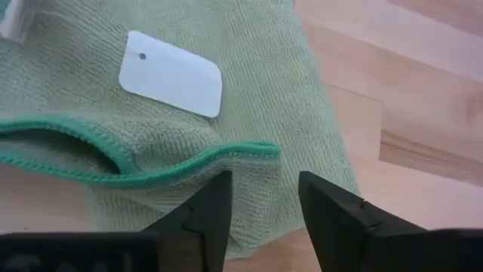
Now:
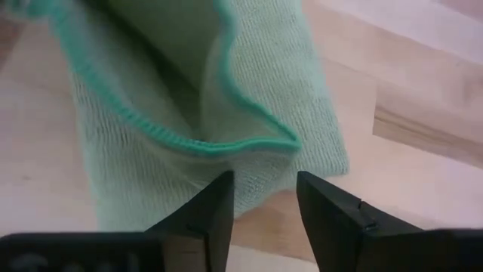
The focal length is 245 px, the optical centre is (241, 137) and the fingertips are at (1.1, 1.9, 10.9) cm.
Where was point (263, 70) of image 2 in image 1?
[271, 104]
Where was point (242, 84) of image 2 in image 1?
[250, 119]
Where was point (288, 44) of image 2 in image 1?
[295, 78]
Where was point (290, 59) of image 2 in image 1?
[298, 93]
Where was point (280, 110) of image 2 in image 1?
[291, 148]
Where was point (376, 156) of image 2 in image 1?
[385, 182]
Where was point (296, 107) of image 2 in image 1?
[307, 144]
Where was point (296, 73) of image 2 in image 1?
[305, 108]
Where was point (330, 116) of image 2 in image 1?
[342, 152]
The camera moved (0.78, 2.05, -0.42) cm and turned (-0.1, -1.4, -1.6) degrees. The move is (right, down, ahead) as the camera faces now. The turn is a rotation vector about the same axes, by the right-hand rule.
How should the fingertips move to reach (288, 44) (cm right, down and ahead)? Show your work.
Match in image 1: (295, 78)
Lens distortion: small
Without the rotation = (295, 78) rotated by (0.1, 1.4, 1.6) degrees = (303, 79)
Disparity in y = 79 − 44 = 35 px
Pixels from centre = 79 − 137 = -58 px
Depth = (focal length × move down − pixels from centre × move ahead) / disparity = (245 × 2.05 − (-58) × (-0.42)) / 35 = (502.25 − 24.36) / 35 = 477.89 / 35 = 13.7 cm
Right of the camera = (x − centre x) × depth / focal length = (288 − 241) × 13.7 / 245 = 2.6 cm
Down from the camera = (y − centre y) × depth / focal length = (44 − 137) × 13.7 / 245 = -5.2 cm
From the fingertips = (right, down, depth) − fingertips = (2.6, -5.2, 13.7) − (1.1, 1.9, 10.9) = (1.5, -7.1, 2.8) cm
Would the fingertips close on that exact spot? no
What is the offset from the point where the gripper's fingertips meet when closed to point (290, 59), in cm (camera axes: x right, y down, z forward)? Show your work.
Match in image 1: (298, 93)
Lens distortion: small
Without the rotation = (298, 93) rotated by (0.1, 1.4, 1.6) degrees = (306, 94)
Disparity in y = 94 − 59 = 35 px
Pixels from centre = 94 − 137 = -43 px
Depth = (focal length × move down − pixels from centre × move ahead) / disparity = (245 × 2.05 − (-43) × (-0.42)) / 35 = (502.25 − 18.06) / 35 = 484.19 / 35 = 13.8 cm
Right of the camera = (x − centre x) × depth / focal length = (290 − 241) × 13.8 / 245 = 2.8 cm
Down from the camera = (y − centre y) × depth / focal length = (59 − 137) × 13.8 / 245 = -4.4 cm
From the fingertips = (right, down, depth) − fingertips = (2.8, -4.4, 13.8) − (1.1, 1.9, 10.9) = (1.7, -6.3, 2.9) cm
Would the fingertips close on that exact spot? no
